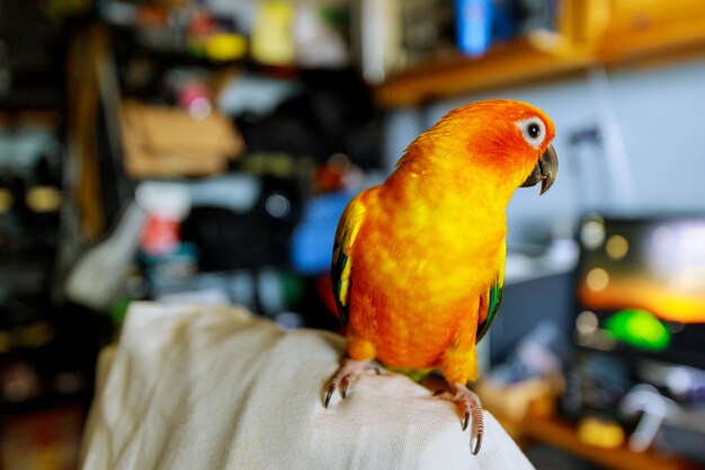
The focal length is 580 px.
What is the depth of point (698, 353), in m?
0.678
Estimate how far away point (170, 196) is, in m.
1.333
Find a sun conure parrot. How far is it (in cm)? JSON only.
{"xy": [436, 246], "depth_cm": 32.5}
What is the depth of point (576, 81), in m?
0.952
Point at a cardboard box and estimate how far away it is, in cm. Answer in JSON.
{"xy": [176, 142], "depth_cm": 112.7}
